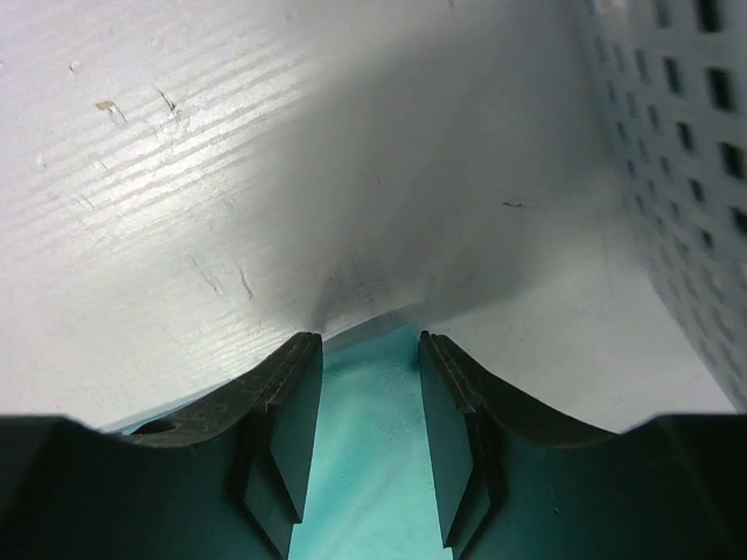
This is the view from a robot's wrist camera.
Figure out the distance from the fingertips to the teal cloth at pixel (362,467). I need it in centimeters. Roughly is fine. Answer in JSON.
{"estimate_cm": 7}
